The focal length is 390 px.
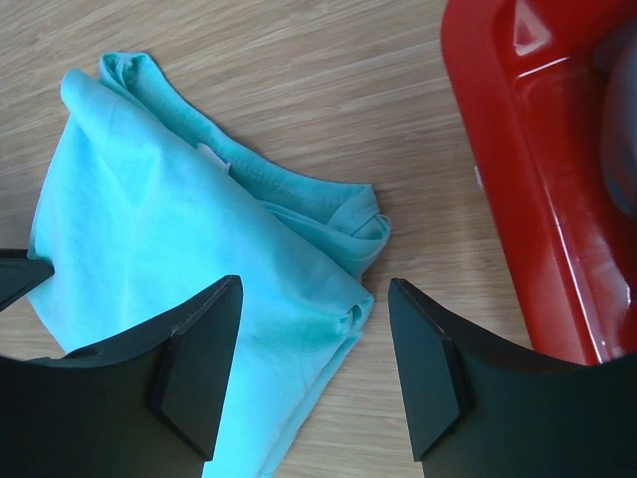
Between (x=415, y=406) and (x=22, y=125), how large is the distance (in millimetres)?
354

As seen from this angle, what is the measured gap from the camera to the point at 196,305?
0.110 metres

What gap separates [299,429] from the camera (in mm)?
244

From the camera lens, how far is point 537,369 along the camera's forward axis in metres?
0.064

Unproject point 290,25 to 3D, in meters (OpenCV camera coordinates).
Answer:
(-0.016, -0.113, 0.205)

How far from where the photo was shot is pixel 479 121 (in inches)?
4.20

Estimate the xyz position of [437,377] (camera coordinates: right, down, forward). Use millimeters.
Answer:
(27, 32, 89)

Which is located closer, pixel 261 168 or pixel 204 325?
pixel 204 325

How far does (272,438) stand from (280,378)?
1.58 inches

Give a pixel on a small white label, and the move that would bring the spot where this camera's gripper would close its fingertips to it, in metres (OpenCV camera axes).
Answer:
(212,155), offset (-0.060, -0.066, 0.078)

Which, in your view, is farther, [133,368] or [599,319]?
[599,319]

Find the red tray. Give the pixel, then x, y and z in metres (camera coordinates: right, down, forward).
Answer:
[497, 179], at (0.049, -0.016, 0.107)

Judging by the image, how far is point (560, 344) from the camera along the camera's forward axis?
10.9 centimetres

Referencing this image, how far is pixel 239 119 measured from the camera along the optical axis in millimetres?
226

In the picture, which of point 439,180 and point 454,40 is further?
point 439,180

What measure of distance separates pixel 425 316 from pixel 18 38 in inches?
14.15

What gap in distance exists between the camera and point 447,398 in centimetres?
8.2

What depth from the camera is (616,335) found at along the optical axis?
0.165 metres

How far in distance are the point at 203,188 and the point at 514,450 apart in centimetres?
17.7
